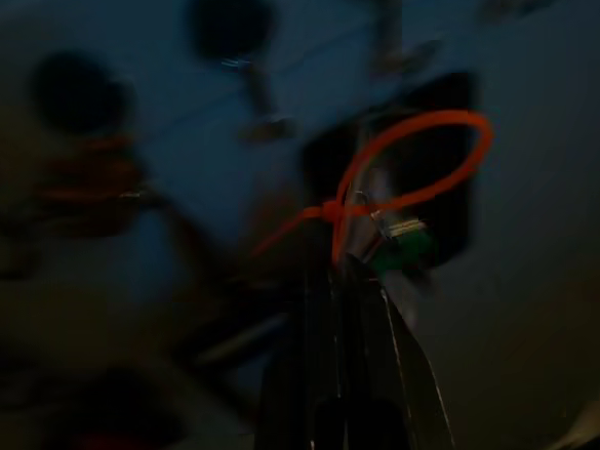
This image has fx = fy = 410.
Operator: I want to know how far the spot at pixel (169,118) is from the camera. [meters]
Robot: It's about 0.111 meters away.
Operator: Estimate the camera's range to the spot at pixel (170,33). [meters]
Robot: The spot at pixel (170,33) sits about 0.100 meters away.
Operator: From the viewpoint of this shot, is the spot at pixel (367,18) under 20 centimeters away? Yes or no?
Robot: Yes
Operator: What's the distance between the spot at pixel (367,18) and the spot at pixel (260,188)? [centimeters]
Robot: Estimated: 5.9 centimeters.
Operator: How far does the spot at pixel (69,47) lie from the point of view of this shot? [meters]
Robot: Looks like 0.095 meters.
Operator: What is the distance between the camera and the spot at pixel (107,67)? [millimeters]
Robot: Close to 99 millimeters.
